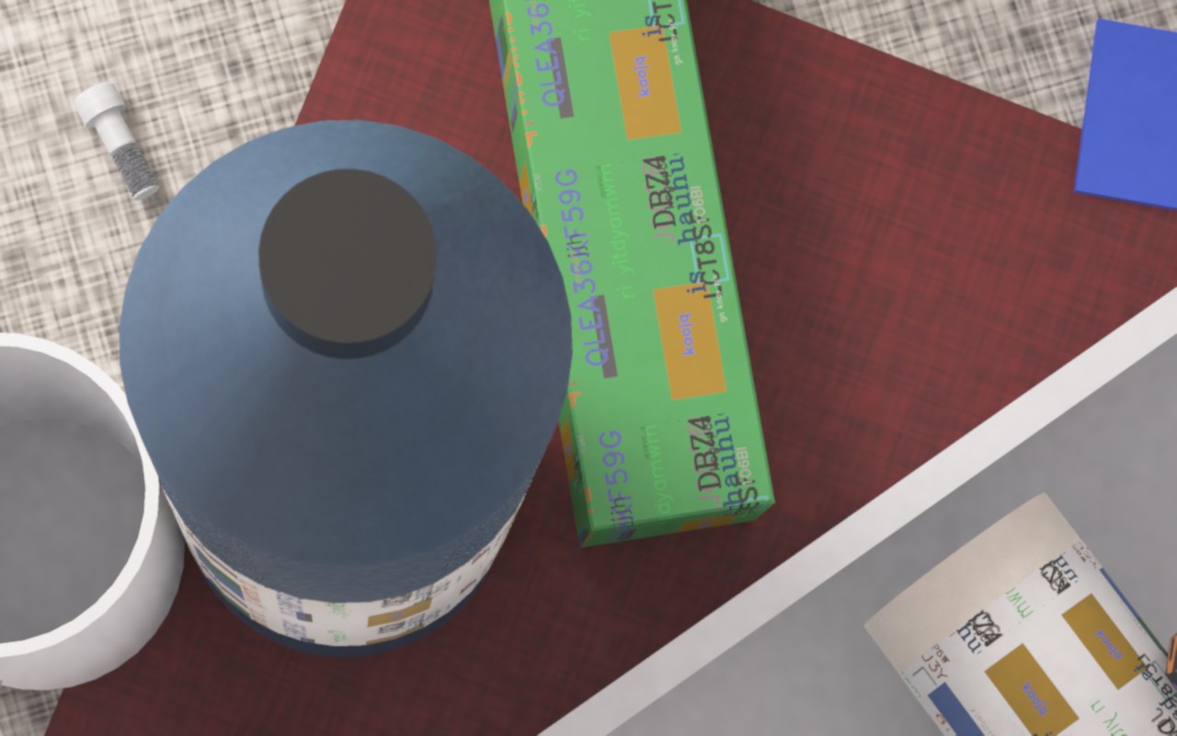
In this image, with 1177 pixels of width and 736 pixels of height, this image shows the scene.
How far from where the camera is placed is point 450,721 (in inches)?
31.40

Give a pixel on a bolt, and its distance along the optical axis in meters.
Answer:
(116,136), 0.808 meters

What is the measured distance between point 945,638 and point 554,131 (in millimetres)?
173

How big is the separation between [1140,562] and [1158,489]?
0.021 m

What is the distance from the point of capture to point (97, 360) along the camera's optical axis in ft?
2.647

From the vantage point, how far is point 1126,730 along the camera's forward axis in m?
0.709

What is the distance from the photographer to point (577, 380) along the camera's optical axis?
0.776 m

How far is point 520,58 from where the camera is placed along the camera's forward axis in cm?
78.9

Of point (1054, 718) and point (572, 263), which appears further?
point (572, 263)

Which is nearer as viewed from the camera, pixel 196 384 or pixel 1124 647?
pixel 196 384

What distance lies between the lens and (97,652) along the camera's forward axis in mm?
737

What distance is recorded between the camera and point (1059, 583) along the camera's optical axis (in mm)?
719

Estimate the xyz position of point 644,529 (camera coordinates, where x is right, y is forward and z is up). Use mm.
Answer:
(15, 788, -43)

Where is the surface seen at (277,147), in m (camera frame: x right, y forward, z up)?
(-0.060, 0.571, 0.042)

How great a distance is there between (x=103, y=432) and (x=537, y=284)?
0.261 m

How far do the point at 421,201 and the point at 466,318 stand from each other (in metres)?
0.023

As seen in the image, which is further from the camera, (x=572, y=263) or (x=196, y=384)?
(x=572, y=263)

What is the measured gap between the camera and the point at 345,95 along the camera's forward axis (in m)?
0.825
